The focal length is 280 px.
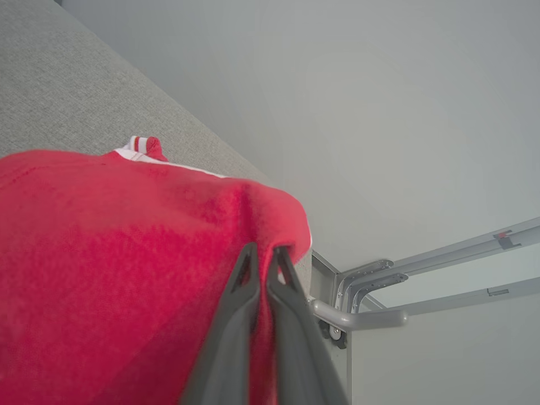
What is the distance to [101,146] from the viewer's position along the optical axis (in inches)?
8.86

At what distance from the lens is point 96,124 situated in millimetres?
233

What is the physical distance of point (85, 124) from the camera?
0.225 m

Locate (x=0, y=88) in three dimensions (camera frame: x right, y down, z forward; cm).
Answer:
(-19.5, -8.3, 19.1)

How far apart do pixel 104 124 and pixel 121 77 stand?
80 mm

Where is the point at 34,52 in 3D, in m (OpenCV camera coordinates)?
(-0.198, -0.127, 0.227)

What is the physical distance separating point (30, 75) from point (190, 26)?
0.336 metres

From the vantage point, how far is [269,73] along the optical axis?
19.68 inches

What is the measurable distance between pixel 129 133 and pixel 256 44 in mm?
316

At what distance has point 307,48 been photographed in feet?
1.513

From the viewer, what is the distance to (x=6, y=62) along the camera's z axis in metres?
0.204

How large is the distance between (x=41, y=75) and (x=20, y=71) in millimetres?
14

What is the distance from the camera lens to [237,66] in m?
0.505

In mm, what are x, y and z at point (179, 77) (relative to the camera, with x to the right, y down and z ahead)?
(-176, -241, 544)

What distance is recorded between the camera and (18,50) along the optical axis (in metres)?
0.217

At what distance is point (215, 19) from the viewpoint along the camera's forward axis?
1.531ft

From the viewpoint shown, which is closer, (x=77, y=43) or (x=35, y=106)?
(x=35, y=106)

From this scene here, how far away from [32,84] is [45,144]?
0.059 metres

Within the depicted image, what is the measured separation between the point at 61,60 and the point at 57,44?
2.3 centimetres
